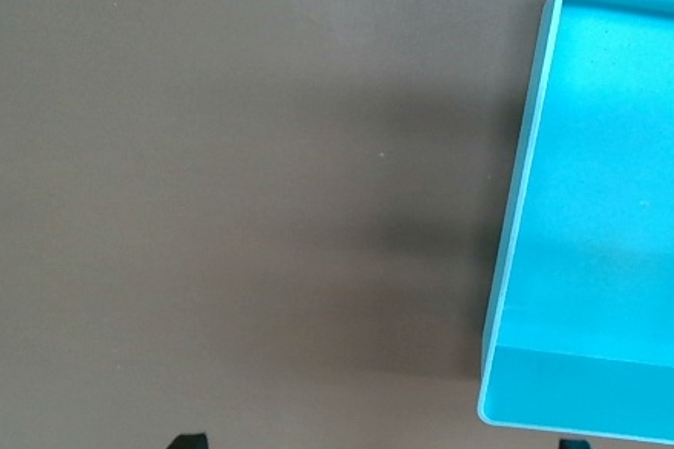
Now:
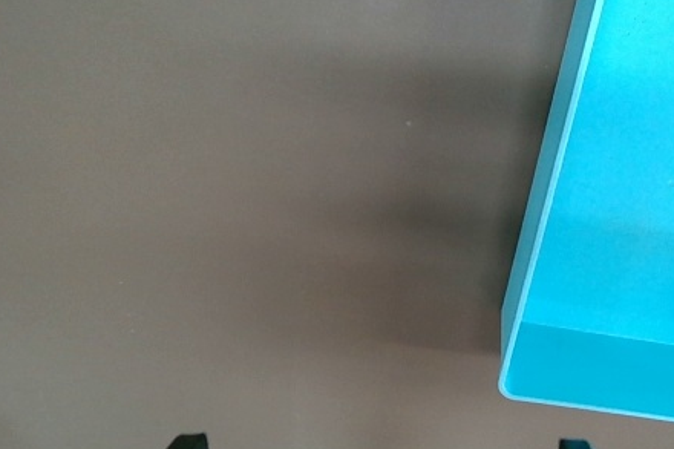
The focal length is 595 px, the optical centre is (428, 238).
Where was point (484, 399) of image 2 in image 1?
[471, 425]
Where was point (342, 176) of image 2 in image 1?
[319, 208]
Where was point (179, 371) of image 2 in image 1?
[166, 406]
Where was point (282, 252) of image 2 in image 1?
[264, 284]
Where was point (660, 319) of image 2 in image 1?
[641, 339]
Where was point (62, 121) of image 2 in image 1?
[45, 163]
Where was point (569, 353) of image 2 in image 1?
[550, 376]
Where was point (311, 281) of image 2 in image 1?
[293, 312]
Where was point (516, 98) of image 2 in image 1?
[486, 127]
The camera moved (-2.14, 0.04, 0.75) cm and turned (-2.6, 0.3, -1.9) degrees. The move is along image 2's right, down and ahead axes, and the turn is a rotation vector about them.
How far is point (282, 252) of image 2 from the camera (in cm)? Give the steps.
Match in image 1: (264, 284)
Lens distortion: small
Without the rotation = (264, 284) rotated by (2.6, -0.3, 1.9) degrees = (260, 251)
Disparity in x = 260 − 282 = -22 px
Pixels from centre = 260 − 428 = -168 px
Depth = (focal length × move right − pixels from centre × move ahead) / disparity = (595 × (-2.14) − (-168) × 0.75) / (-22) = (-1273.3 − (-126)) / (-22) = -1147.3 / (-22) = 52.1 cm
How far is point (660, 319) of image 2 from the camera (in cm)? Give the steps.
Match in image 1: (641, 339)
Lens distortion: small
Without the rotation = (641, 339) rotated by (2.6, -0.3, 1.9) degrees = (633, 318)
Disparity in x = 633 − 660 = -27 px
Pixels from centre = 633 − 428 = 205 px
Depth = (focal length × move right − pixels from centre × move ahead) / disparity = (595 × (-2.14) − 205 × 0.75) / (-27) = (-1273.3 − 153.75) / (-27) = -1427.05 / (-27) = 52.9 cm
